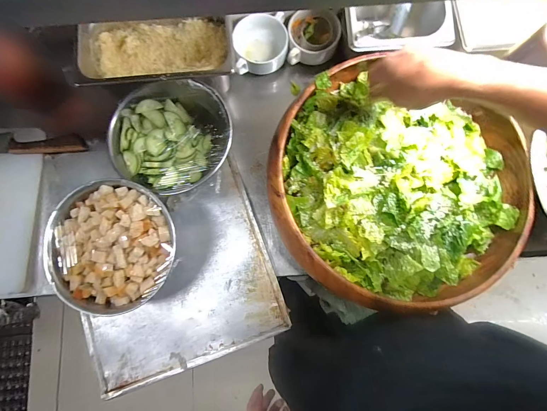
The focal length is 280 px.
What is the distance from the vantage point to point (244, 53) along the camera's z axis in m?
0.557

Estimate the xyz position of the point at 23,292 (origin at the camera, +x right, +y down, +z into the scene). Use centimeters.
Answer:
(-44.2, 15.3, 49.3)

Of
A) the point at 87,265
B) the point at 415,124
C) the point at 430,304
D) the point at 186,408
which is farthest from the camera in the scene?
the point at 186,408

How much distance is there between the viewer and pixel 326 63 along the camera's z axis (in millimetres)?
554

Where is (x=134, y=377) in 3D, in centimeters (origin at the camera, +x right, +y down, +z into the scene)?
(-22.9, 28.5, 46.2)

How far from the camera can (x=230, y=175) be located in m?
0.519

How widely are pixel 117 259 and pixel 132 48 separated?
399 millimetres

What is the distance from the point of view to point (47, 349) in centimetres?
128.2

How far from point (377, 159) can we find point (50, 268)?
0.515 metres

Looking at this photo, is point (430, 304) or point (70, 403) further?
point (70, 403)

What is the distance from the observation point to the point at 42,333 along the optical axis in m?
1.288

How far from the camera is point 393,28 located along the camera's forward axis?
1.641 feet

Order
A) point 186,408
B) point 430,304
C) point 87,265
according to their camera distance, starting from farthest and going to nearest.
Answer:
point 186,408 → point 87,265 → point 430,304

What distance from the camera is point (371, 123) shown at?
437 mm

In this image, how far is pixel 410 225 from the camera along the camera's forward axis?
1.326ft

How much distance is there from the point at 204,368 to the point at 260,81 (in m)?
1.279

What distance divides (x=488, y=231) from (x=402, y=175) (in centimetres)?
15.9

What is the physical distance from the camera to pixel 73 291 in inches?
15.73

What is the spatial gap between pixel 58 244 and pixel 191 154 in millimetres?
240

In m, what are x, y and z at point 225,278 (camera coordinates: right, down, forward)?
(-0.084, 0.129, 0.495)

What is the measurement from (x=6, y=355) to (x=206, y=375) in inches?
38.75

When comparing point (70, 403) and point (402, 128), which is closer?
point (402, 128)

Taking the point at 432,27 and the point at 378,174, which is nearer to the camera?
the point at 378,174
